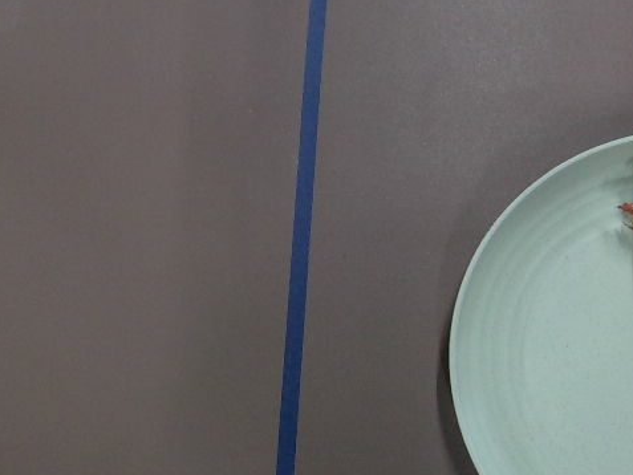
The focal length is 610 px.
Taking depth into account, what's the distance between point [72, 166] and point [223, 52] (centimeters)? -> 11.7 cm.
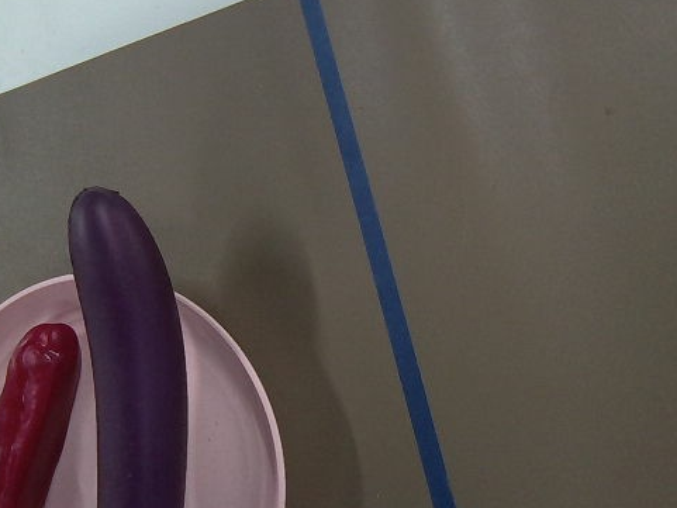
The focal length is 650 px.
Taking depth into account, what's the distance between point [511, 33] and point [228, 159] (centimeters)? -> 15.5 cm.
